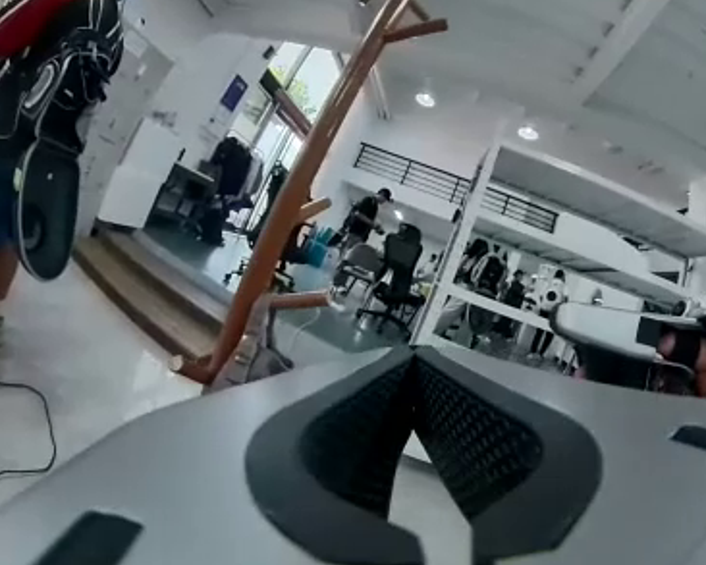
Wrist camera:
Where along the depth axis is the stand at 353,89, counting from the camera? Answer: 0.32 m
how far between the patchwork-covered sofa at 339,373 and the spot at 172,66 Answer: No patchwork-covered sofa visible
